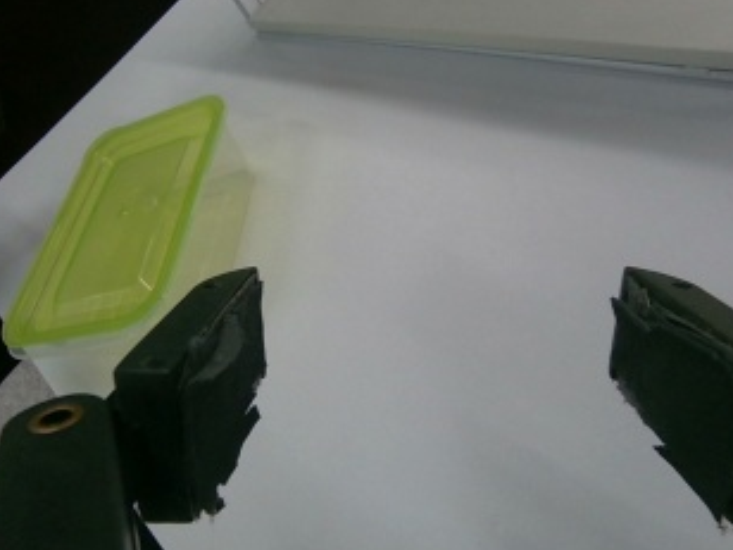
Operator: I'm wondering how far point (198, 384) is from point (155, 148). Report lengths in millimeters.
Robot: roughly 271 mm
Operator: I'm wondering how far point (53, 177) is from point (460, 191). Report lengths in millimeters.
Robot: roughly 377 mm
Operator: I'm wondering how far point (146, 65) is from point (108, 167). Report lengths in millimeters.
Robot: roughly 224 mm
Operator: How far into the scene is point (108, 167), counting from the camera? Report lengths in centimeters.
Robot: roughly 32.0 cm
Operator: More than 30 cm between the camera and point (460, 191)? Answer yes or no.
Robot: no
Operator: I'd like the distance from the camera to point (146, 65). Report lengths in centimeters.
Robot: roughly 49.3 cm
